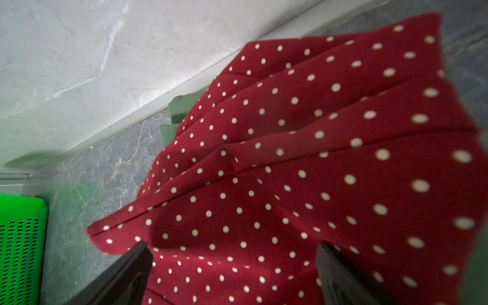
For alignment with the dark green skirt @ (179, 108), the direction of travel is left.
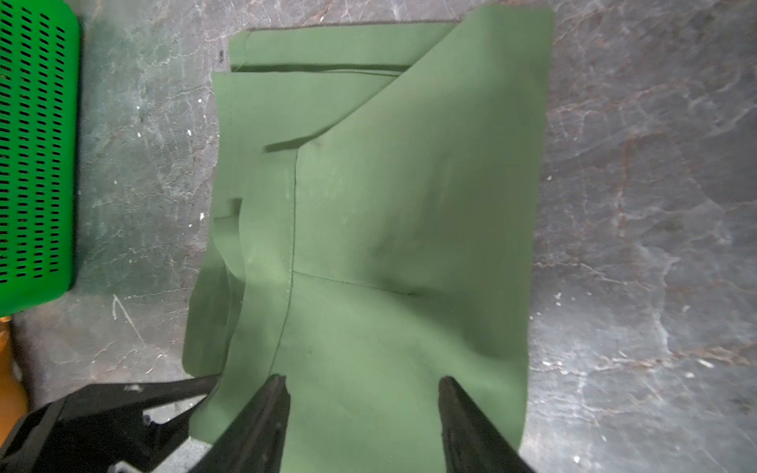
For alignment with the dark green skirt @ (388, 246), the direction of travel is right.
